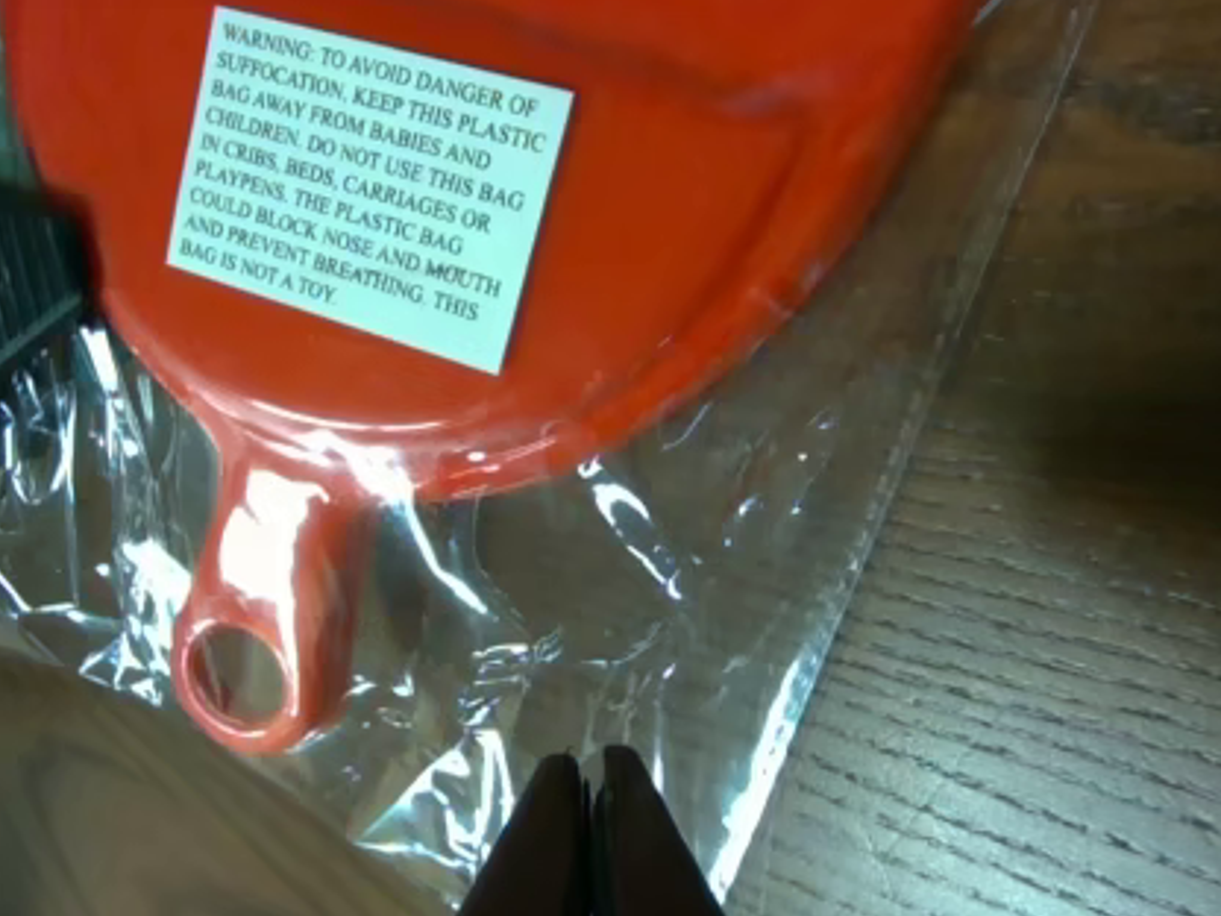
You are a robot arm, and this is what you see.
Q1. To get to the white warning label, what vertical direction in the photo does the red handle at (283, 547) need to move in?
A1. Up

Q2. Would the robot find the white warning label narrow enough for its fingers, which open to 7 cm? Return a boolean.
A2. True

